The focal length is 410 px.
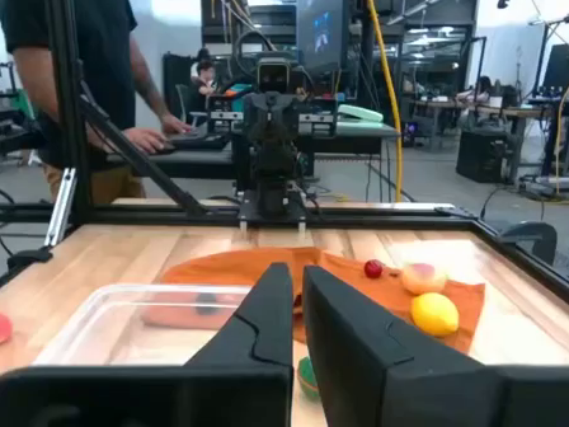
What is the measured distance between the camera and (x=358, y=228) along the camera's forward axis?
0.779 m

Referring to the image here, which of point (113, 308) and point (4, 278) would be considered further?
point (4, 278)

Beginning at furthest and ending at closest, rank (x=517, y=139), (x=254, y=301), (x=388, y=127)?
(x=517, y=139), (x=388, y=127), (x=254, y=301)

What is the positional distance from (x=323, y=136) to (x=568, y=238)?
130.78 inches

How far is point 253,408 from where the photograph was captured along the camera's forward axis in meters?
0.037

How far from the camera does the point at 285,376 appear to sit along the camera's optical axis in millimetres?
37

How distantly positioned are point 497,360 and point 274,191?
1.448ft

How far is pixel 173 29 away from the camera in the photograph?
4.978 m

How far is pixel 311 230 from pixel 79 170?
1.420 ft

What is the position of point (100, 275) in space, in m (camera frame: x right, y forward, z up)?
(-0.255, 0.554, -0.086)

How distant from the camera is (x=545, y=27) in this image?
460.3cm

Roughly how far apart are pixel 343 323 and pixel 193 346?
37.4 cm

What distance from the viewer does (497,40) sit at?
16.582 ft

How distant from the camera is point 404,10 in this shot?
505.5cm

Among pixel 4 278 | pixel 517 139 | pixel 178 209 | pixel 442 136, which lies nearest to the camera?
pixel 4 278

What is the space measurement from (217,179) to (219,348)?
1050mm

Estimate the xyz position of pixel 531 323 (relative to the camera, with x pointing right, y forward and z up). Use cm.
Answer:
(27.7, 49.0, -12.4)

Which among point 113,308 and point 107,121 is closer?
point 113,308

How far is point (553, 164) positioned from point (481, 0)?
216.4 cm

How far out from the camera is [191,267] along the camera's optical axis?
55.0 cm

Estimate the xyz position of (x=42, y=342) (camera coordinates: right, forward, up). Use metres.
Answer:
(-0.249, 0.405, -0.133)

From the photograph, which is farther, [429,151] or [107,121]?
[429,151]

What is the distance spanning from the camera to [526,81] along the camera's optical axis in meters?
4.872
